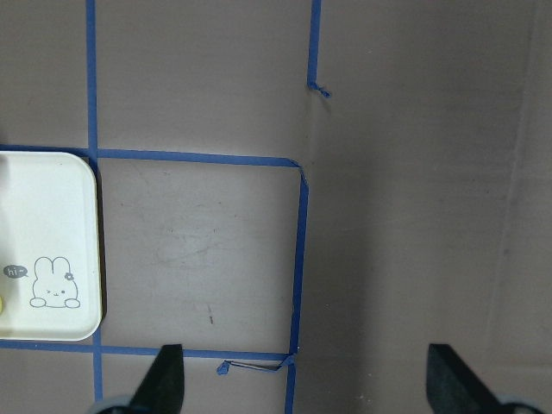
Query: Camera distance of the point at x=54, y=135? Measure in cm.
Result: 44.4
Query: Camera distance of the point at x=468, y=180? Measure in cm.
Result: 45.8
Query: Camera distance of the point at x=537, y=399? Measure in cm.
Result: 50.8
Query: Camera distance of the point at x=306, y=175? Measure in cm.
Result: 45.5
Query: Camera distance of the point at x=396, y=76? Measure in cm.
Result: 43.7
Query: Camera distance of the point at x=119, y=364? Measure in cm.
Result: 49.2
